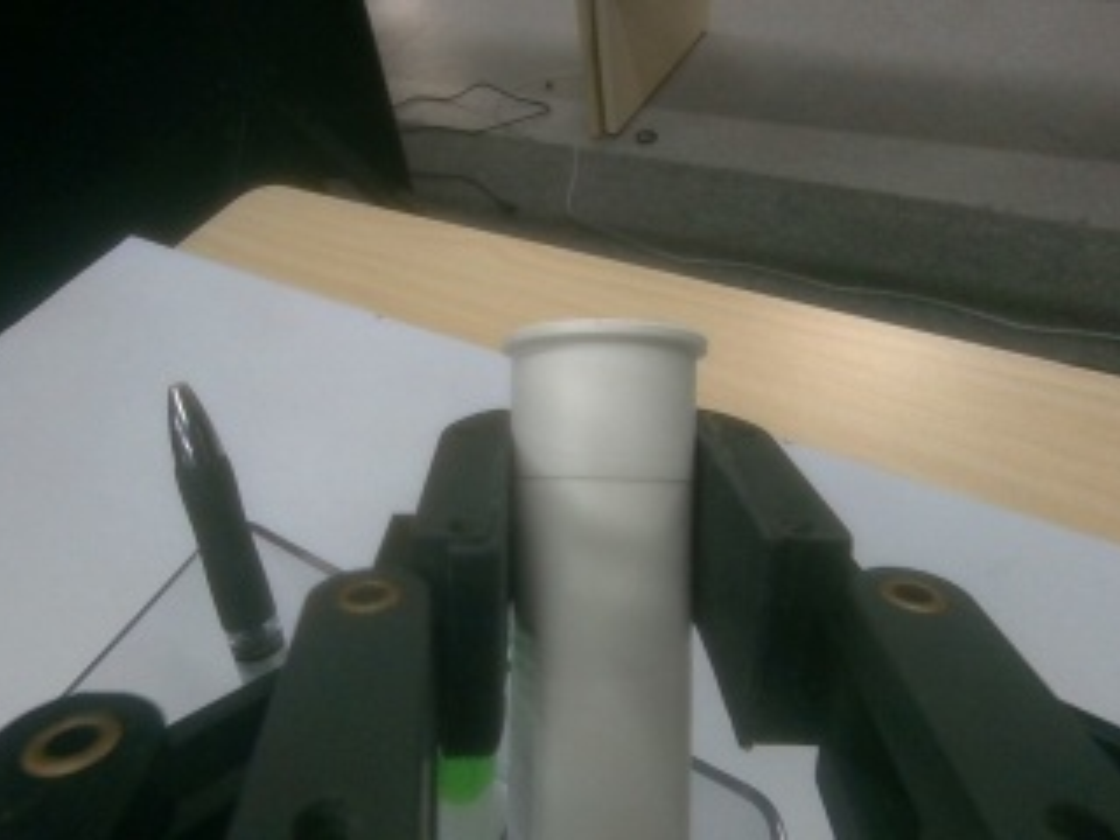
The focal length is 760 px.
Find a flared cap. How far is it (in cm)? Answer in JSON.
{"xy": [603, 414], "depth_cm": 7.5}
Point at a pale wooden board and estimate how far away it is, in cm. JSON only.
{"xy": [911, 369], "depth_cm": 32.7}
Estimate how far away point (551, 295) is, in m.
0.39
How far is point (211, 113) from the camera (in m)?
1.08
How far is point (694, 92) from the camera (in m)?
1.77
